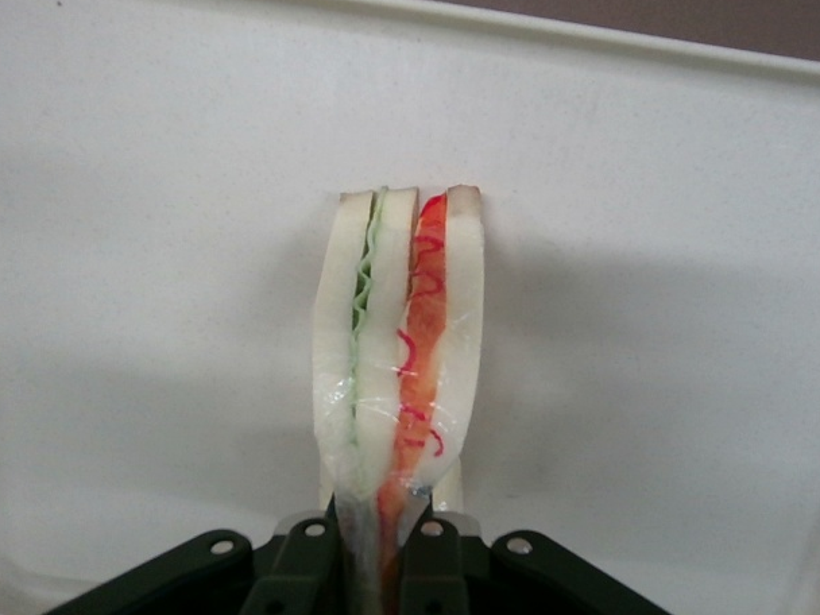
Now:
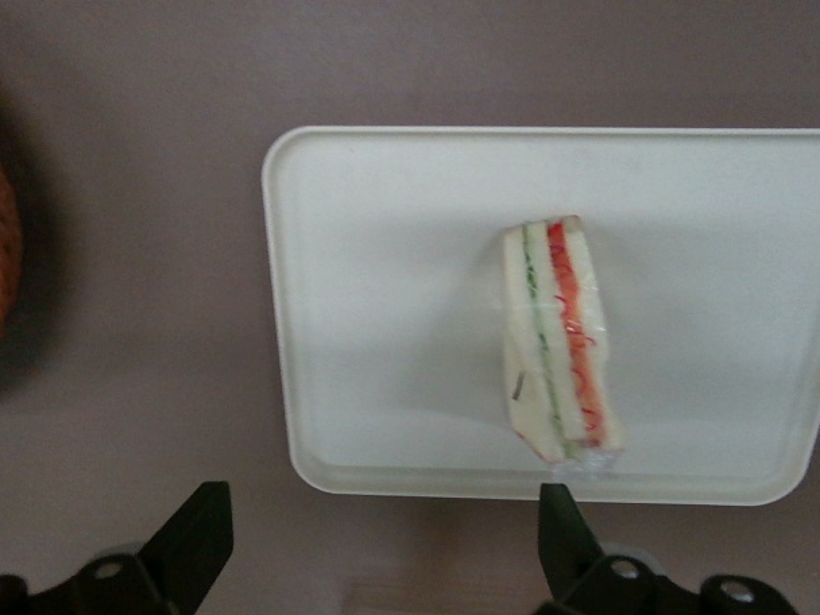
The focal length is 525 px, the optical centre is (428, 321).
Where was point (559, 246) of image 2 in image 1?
[432, 238]
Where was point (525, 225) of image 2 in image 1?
[377, 193]
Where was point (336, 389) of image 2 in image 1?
[40, 447]
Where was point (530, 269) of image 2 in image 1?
[366, 273]
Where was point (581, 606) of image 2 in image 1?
on the gripper
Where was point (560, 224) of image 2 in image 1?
[443, 198]
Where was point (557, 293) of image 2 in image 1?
[403, 327]
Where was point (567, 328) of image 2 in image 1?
[401, 400]
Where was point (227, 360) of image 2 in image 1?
out of view
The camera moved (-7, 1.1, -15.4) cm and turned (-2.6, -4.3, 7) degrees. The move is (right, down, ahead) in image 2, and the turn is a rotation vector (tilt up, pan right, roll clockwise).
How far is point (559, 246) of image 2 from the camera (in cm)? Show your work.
In image 1: (432, 238)
Lens distortion: small
Corrected for the turn = (432, 238) rotated by (2.6, 4.3, -7) degrees = (460, 211)
Shift in x = 460 - 559 = -99 px
Pixels from centre = 460 - 428 = 32 px
Depth = (focal length * move right - pixels from centre * move ahead) / shift = (525 * (-7) - 32 * (-15.4)) / (-99) = (-3675 - (-492.8)) / (-99) = -3182.2 / (-99) = 32.1 cm
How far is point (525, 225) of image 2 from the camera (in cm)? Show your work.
In image 1: (377, 193)
Lens distortion: small
Corrected for the turn = (377, 193) rotated by (2.6, 4.3, -7) degrees = (399, 173)
Shift in x = 399 - 525 = -126 px
Pixels from centre = 399 - 428 = -29 px
Depth = (focal length * move right - pixels from centre * move ahead) / shift = (525 * (-7) - (-29) * (-15.4)) / (-126) = (-3675 - 446.6) / (-126) = -4121.6 / (-126) = 32.7 cm
